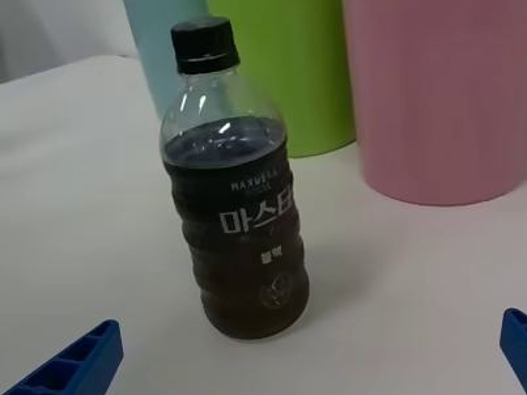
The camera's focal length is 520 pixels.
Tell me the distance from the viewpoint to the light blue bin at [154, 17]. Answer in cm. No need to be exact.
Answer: It's about 59 centimeters away.
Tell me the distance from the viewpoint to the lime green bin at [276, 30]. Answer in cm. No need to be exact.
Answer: It's about 47 centimeters away.
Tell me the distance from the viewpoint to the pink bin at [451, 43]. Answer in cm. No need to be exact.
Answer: It's about 36 centimeters away.
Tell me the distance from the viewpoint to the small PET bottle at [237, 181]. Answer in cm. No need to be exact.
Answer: It's about 26 centimeters away.
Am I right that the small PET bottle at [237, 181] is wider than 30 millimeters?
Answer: yes
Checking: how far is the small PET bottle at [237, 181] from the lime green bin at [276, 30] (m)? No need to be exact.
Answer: Estimated: 0.25 meters.
